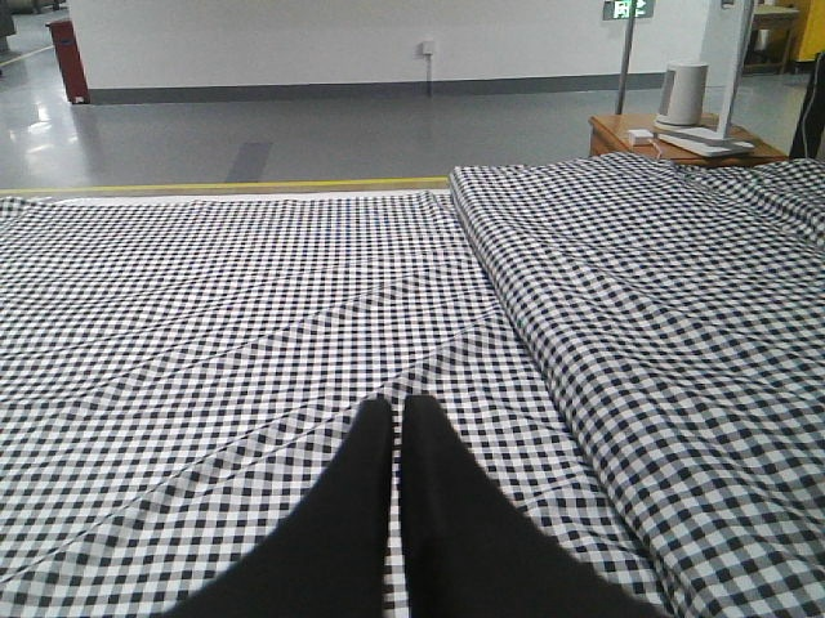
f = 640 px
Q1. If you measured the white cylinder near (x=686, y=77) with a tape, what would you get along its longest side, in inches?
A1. about 7.2 inches

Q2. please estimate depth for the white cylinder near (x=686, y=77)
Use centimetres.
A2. about 187.7 centimetres

